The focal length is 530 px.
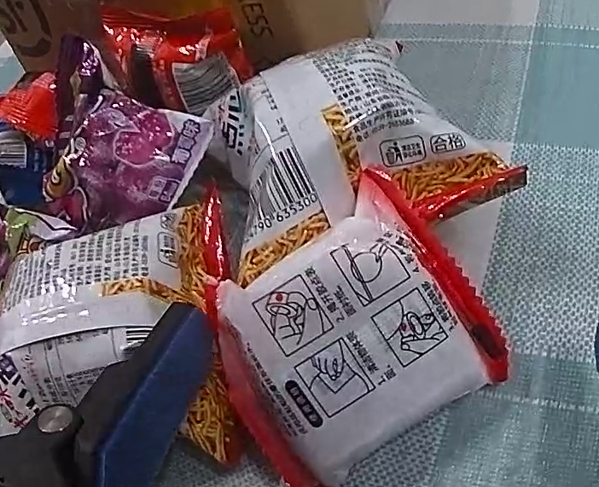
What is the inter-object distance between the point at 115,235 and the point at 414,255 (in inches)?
3.63

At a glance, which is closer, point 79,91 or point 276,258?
point 276,258

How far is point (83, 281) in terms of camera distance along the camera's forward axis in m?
0.144

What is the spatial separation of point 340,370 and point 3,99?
0.691ft

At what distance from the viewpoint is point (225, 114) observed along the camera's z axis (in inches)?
6.93

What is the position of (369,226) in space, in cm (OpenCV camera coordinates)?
(1.7, -0.4, 13.1)

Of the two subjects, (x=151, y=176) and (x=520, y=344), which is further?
(x=151, y=176)

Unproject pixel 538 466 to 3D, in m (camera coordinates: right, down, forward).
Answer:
(0.060, 0.062, 0.120)

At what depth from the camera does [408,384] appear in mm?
125

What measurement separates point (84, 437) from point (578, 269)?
0.463 feet

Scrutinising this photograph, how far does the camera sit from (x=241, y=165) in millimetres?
175

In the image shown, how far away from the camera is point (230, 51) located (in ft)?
0.593

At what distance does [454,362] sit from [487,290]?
0.124 feet

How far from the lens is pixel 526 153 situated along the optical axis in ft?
0.581

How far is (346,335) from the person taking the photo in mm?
125

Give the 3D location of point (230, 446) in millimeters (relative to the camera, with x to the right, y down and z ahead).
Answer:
(-21, 58, 142)

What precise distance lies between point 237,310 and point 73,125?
120 mm

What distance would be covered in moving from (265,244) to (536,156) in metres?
0.105

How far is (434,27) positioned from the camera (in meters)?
0.238

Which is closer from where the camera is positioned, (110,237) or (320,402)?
(320,402)

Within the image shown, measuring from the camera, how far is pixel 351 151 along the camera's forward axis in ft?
0.462
